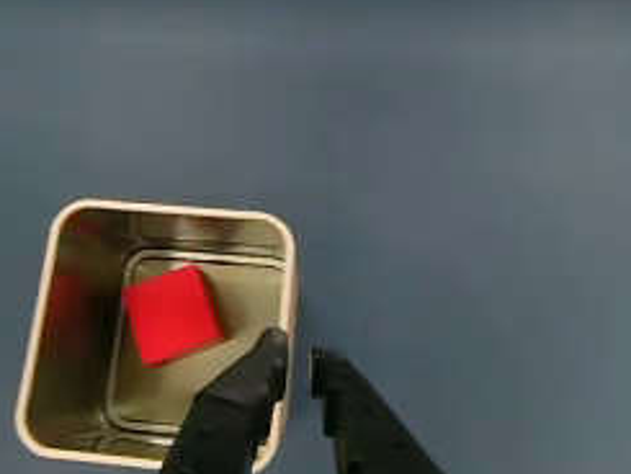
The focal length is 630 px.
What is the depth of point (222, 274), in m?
0.273
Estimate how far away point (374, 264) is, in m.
0.284
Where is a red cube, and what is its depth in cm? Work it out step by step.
Pixel: (171, 312)
Edges: (133, 329), (216, 301)
Apparent span = sqrt((216 - 133)^2 + (329 - 301)^2) = 88 px
Physical span: about 3.5 cm
Depth = focal length * physical span / apparent span = 630 * 3.5 / 88 = 25.1 cm
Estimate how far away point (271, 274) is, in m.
0.272
